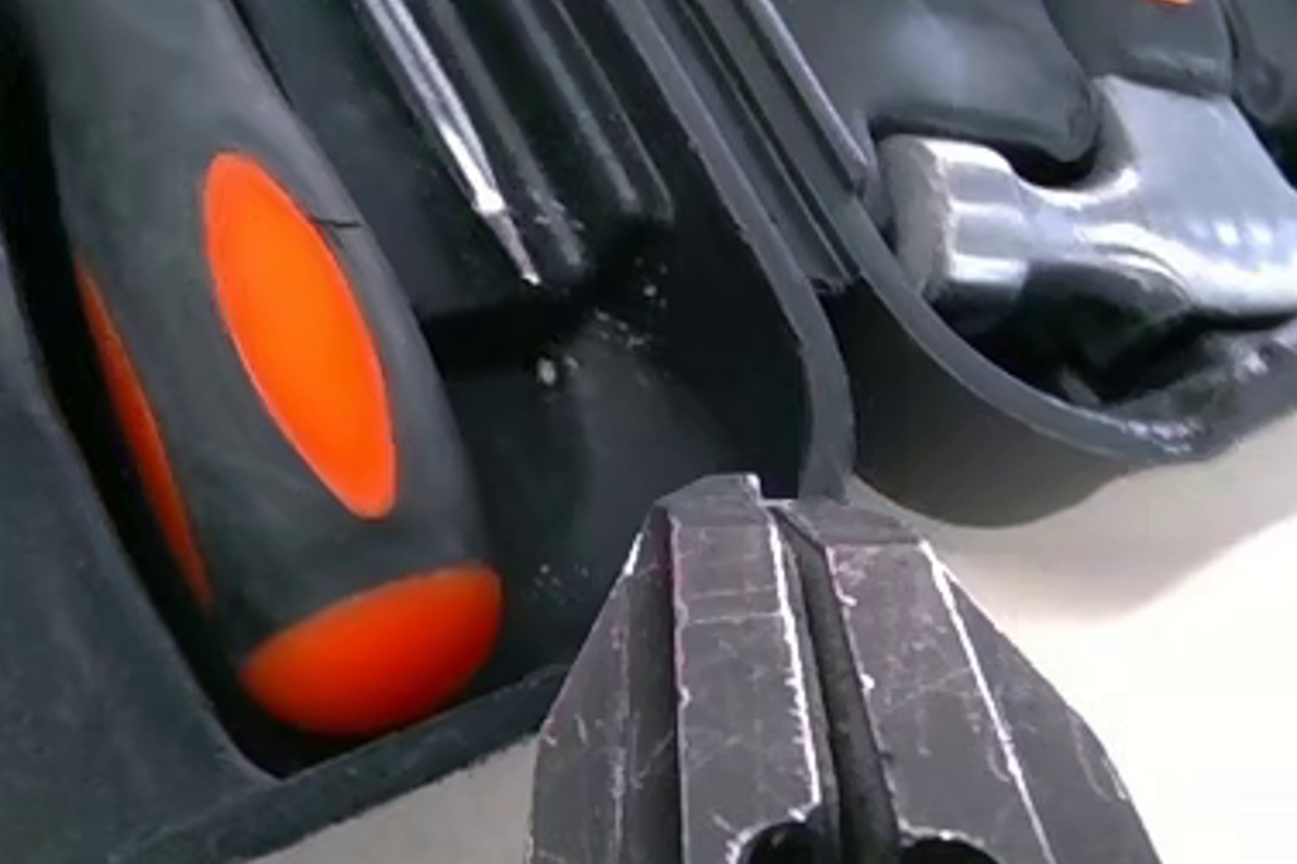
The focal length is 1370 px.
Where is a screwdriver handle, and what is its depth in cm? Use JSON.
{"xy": [280, 404], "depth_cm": 10.4}
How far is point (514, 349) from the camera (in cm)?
13.6
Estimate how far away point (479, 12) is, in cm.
14.0
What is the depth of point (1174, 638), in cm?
16.3
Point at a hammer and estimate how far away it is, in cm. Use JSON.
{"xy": [1181, 225], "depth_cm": 16.0}
